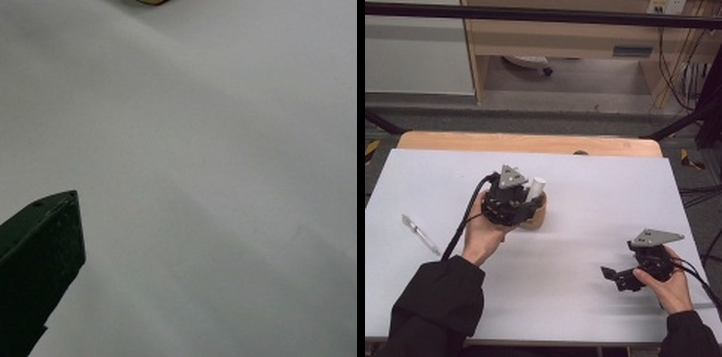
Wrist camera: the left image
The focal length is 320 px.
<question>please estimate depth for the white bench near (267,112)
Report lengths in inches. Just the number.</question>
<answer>6.4</answer>
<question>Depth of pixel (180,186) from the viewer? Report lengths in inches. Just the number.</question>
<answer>5.8</answer>
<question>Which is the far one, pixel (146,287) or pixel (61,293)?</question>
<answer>pixel (146,287)</answer>
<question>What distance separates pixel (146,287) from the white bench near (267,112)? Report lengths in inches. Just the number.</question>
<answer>4.0</answer>
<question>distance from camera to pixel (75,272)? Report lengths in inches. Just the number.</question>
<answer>3.5</answer>
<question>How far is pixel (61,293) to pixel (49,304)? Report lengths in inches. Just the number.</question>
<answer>0.2</answer>
